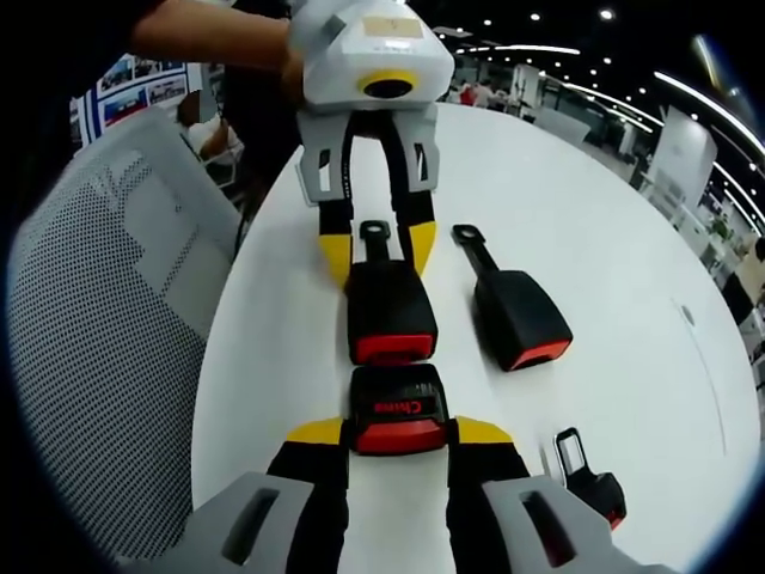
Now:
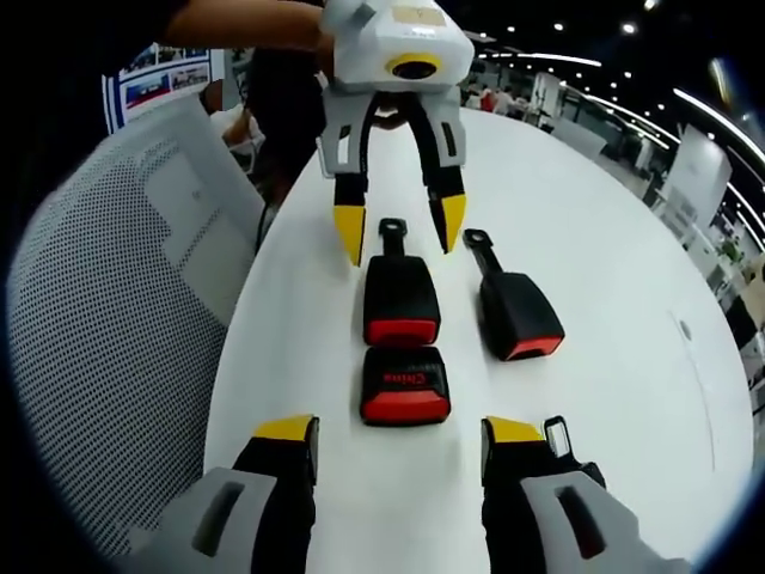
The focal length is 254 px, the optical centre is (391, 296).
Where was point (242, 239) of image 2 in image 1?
[220, 257]
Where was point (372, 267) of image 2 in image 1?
[354, 274]
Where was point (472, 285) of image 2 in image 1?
[466, 287]
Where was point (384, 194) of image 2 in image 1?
[366, 195]
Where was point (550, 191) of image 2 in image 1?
[539, 183]
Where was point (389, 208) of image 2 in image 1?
[369, 211]
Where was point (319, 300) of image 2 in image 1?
[300, 316]
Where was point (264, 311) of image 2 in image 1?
[242, 332]
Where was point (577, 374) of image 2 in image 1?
[586, 376]
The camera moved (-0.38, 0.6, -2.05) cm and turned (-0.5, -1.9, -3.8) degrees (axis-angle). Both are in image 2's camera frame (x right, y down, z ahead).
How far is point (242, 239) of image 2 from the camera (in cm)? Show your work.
Match in image 1: (220, 257)
Lens distortion: too large to triangulate
Estimated depth: about 25.6 cm
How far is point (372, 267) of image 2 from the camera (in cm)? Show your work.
Match in image 1: (354, 274)
Lens distortion: small
Corrected for the turn = (354, 274) rotated by (0.5, 1.9, 3.8) degrees = (364, 270)
Disparity in x = 364 - 372 = -8 px, too small to triangulate
Estimated depth: about 19.3 cm
